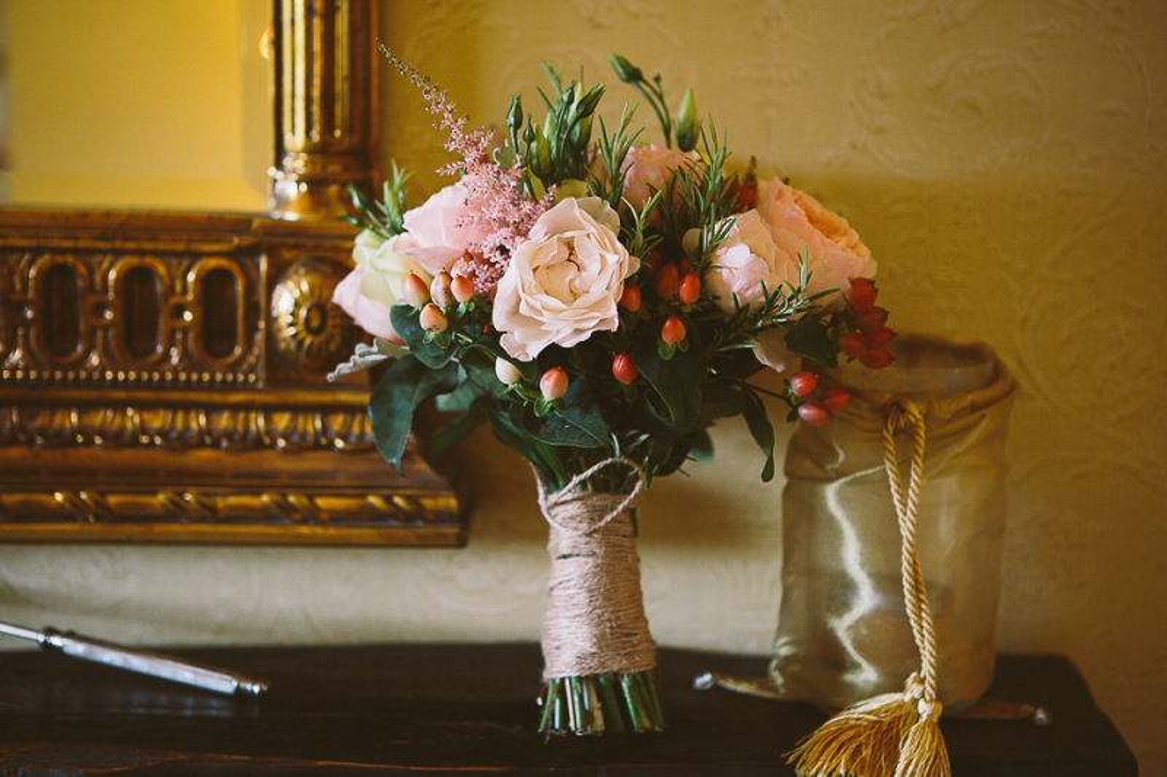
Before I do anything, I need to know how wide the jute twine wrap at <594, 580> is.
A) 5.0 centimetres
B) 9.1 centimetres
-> A)
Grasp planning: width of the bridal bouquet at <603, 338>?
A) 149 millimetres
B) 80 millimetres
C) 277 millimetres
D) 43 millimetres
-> C)
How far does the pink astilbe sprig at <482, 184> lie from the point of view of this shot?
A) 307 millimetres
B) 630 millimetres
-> B)
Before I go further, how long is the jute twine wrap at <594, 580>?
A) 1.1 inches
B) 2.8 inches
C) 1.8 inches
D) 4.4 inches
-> D)
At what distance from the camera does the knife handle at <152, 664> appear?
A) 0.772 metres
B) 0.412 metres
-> A)
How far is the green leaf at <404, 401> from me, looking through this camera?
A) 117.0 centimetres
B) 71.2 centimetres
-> B)
